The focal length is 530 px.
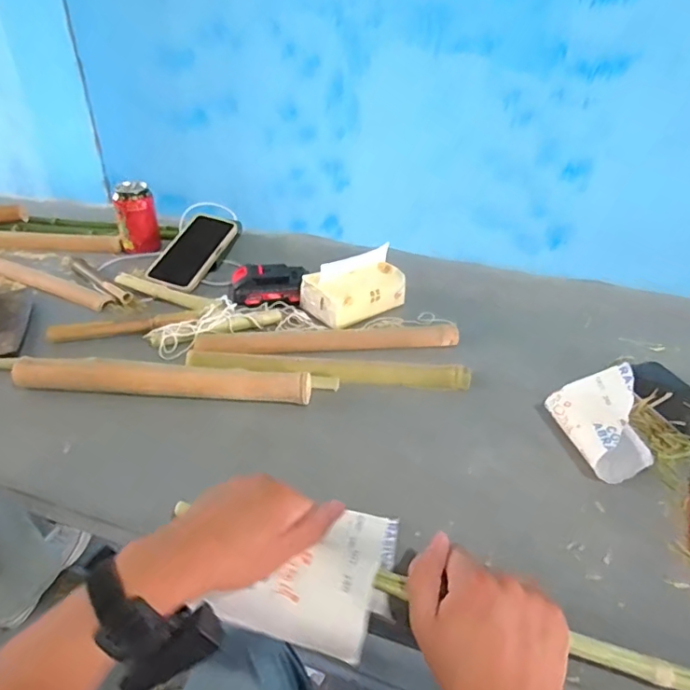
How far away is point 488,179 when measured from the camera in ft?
4.150

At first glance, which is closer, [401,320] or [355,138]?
[401,320]

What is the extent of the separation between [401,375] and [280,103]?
1.025 metres

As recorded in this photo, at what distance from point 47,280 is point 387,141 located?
2.792 ft

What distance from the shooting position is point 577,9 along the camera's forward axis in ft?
3.395

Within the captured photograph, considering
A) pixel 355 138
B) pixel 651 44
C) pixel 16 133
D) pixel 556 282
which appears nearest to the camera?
pixel 556 282

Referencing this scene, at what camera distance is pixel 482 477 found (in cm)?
51.3

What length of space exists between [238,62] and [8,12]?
59.6 cm

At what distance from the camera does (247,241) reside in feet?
3.192

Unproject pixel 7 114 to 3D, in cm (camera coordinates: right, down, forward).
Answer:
(-94.8, -64.9, 148.1)

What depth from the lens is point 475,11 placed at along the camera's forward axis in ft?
3.613

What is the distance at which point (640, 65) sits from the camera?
1.063 meters

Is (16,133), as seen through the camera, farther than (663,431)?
Yes

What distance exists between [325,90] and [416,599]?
1.249 m

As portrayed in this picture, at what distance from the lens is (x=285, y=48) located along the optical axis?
1.293m

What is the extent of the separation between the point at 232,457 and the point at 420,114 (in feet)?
3.340

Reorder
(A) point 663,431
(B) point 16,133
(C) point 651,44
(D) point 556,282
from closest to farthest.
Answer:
(A) point 663,431, (D) point 556,282, (C) point 651,44, (B) point 16,133

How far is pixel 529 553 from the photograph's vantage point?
44.6 centimetres

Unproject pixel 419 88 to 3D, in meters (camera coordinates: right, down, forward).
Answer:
(0.173, -0.600, 1.222)

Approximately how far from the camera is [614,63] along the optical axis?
1.073 meters

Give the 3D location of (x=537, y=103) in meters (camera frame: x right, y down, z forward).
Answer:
(0.423, -0.532, 1.148)

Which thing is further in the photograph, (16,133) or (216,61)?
(16,133)

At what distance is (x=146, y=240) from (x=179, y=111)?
77.3 centimetres
